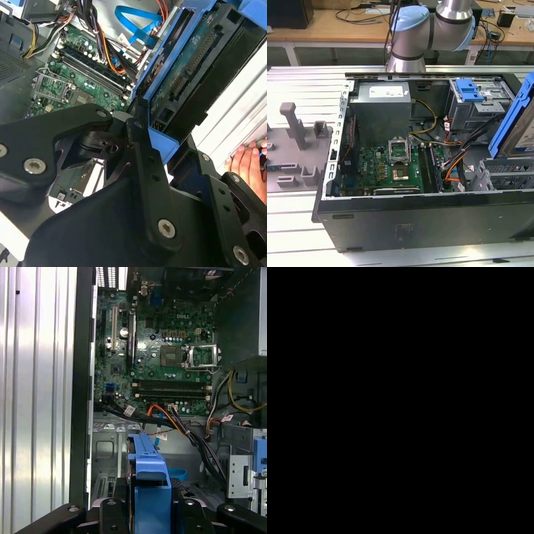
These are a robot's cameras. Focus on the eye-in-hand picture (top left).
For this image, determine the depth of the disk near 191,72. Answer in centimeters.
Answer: 10.7 centimeters
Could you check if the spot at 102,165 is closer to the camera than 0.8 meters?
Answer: yes
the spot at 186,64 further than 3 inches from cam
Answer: yes
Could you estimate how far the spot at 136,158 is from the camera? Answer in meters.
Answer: 0.088 meters
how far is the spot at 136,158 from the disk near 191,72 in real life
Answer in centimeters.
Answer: 5.2 centimeters
